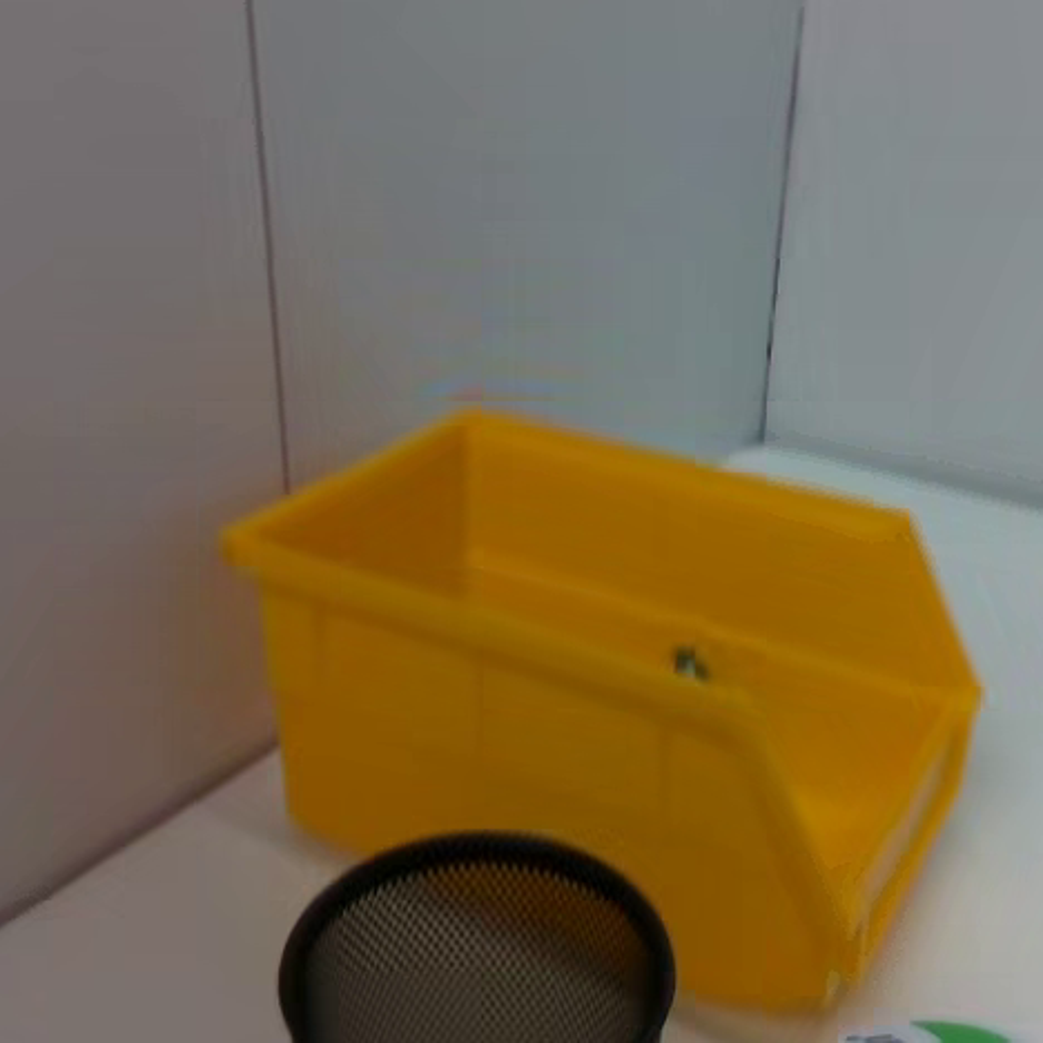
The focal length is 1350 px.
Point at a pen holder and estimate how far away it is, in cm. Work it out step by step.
Position in the image: (480, 963)
Endpoints: (288, 938), (667, 938)
Apparent span = 667 - 288 = 379 px
Physical span ~ 8.3 cm
Depth = focal length * physical span / apparent span = 1350 * 8.3 / 379 = 29.6 cm
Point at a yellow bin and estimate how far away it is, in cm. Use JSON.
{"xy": [625, 712], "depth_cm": 37.5}
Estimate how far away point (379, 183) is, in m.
0.51
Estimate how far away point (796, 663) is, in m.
0.49
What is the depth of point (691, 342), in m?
0.76
